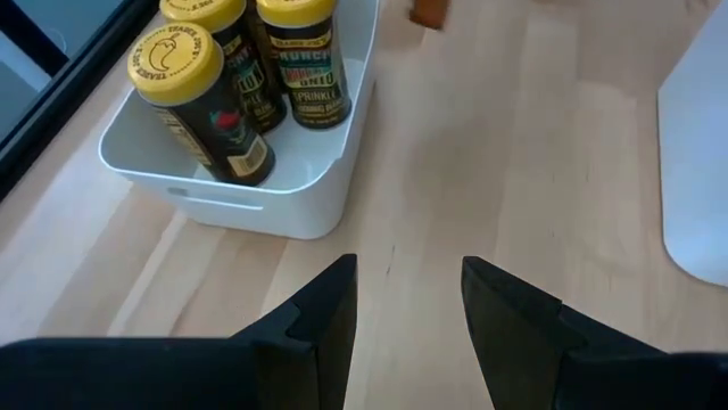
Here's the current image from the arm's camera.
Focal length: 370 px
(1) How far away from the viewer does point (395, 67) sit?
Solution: 33.4 cm
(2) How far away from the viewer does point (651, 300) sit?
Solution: 22.9 cm
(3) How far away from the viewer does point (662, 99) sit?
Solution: 29.0 cm
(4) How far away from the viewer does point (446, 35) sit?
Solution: 34.9 cm
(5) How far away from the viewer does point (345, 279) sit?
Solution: 8.6 cm
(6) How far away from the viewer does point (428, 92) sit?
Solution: 31.8 cm
